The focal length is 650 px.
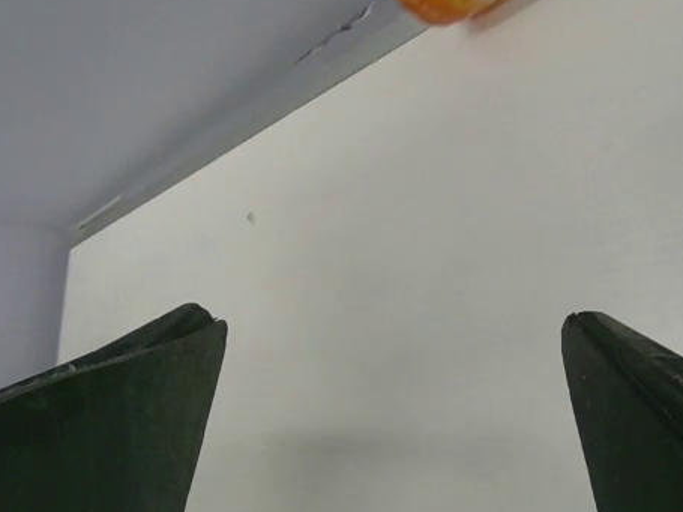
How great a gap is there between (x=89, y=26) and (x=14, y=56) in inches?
3.38

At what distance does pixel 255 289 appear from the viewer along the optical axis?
50.2 centimetres

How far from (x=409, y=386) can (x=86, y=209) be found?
673mm

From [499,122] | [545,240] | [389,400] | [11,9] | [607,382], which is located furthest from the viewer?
[11,9]

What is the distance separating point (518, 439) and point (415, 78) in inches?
8.47

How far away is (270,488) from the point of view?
0.44 m

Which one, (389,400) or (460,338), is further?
(389,400)

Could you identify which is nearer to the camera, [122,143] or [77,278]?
[122,143]

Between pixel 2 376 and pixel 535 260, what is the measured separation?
2.807 feet

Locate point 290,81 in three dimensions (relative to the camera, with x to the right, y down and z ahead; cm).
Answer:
(-3.9, -13.8, 51.6)

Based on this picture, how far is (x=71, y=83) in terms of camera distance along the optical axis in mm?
550

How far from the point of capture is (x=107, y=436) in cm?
9.7

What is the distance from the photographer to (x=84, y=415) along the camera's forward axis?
91 mm

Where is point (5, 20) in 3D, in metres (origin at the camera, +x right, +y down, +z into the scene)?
(-0.231, -0.163, 0.462)

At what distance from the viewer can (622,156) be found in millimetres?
262

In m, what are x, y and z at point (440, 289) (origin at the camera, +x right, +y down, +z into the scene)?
(0.053, 0.017, 0.339)

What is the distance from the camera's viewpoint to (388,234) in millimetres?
382

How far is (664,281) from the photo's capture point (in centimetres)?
24.0

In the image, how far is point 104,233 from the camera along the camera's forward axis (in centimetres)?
84.2

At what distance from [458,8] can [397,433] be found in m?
0.22

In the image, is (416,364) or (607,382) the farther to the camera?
(416,364)

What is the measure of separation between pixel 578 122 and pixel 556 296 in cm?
7.9

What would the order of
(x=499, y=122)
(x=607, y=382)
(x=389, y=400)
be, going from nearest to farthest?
(x=607, y=382)
(x=499, y=122)
(x=389, y=400)
